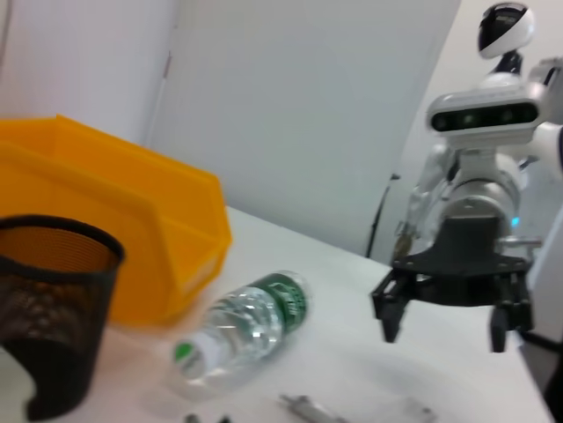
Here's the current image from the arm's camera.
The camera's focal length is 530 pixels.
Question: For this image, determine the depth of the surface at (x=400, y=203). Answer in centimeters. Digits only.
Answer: 276.5

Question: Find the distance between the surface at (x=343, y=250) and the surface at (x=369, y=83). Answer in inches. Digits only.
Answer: 10.2

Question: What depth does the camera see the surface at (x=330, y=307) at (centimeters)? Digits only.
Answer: 62.2

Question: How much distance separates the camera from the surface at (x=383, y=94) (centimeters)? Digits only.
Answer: 81.4

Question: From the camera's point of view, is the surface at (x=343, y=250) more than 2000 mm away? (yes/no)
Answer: No

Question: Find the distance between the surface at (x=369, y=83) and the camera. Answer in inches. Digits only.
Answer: 32.0

